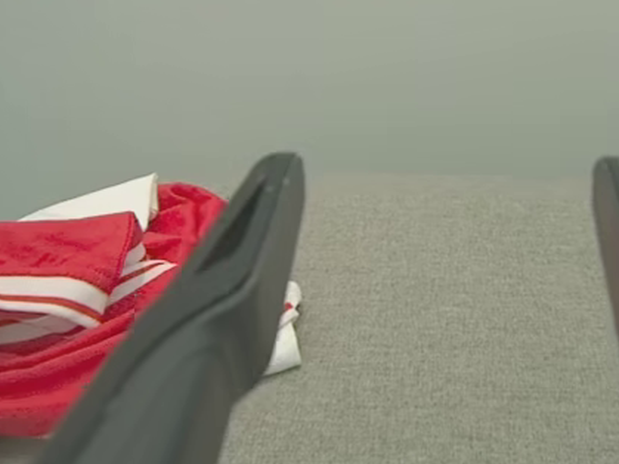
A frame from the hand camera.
I'd like the distance from the camera to point x=235, y=22. (Unit: cm)
about 78.1 centimetres

Work out how far point x=545, y=396 is from the camera's viewpoint. (Unit: cm)
about 31.1 centimetres

Report the depth value at point x=599, y=407. (Unit: cm)
about 30.1 centimetres

Please tell me the depth of point x=563, y=362 as seen from the camera. (Unit: cm)
about 32.6 centimetres

